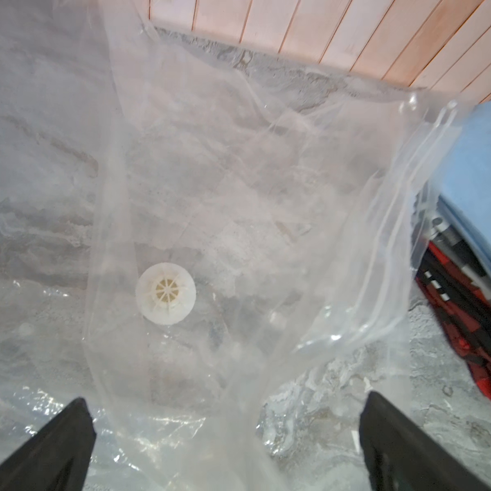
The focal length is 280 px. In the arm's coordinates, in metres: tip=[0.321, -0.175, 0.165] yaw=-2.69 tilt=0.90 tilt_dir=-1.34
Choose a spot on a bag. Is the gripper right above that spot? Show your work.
Bag: at (221, 191)
Going straight down, the gripper lands at: (178, 388)
Offset right in the picture ~ 0.035 m
Offset up in the picture ~ 0.189 m
Picture right, in the arm's axes = (cos(yaw), sin(yaw)) = (cos(-2.69), sin(-2.69)) = (-0.900, -0.436)
Picture up, in the arm's axes = (-sin(yaw), cos(yaw)) = (0.436, -0.900)
Move = offset right * picture right + offset up * picture up = 0.035 * (-0.900, -0.436) + 0.189 * (0.436, -0.900) = (0.051, -0.185) m
Goal = tip + move = (0.321, -0.175) + (0.051, -0.185) = (0.372, -0.360) m
Distance to move = sqrt(0.051**2 + (-0.185)**2) = 0.192 m
Lined up (within 0.02 m)? 0.192 >= 0.02, so no
